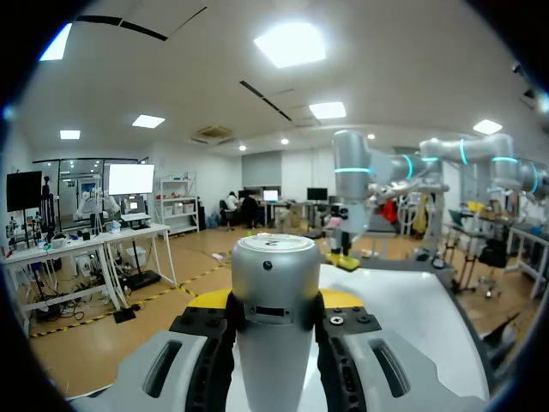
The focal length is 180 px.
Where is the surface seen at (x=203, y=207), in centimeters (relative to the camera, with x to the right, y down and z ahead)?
(-222.5, -14.9, 508.1)

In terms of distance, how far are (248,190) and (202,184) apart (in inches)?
58.08

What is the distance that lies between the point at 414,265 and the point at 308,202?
13.991 feet

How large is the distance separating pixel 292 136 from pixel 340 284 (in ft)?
14.341

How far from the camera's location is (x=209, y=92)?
217.5 centimetres

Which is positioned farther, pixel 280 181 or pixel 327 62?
pixel 280 181

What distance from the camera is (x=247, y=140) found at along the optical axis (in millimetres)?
4560

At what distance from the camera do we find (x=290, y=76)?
1.950 m

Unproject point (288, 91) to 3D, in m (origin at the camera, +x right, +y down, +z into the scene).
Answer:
(0.152, -1.858, 2.349)

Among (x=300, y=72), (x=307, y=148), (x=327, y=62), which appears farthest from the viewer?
(x=307, y=148)

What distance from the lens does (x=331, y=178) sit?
486.1cm

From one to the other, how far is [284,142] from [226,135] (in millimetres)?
1575

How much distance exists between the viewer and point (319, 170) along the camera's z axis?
496.6 centimetres

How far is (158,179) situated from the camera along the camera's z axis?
12.890 ft

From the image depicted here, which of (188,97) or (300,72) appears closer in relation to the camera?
(300,72)

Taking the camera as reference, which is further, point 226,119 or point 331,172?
point 331,172

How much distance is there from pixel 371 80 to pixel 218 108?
8.435 ft

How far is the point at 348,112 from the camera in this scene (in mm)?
2953

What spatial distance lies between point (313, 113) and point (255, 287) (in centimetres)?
367.5

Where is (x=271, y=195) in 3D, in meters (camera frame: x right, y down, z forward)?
(-0.210, -0.493, 5.251)

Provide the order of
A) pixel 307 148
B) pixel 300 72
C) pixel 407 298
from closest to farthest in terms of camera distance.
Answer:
pixel 407 298, pixel 300 72, pixel 307 148

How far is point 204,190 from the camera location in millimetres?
5113

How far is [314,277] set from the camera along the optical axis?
0.304 feet
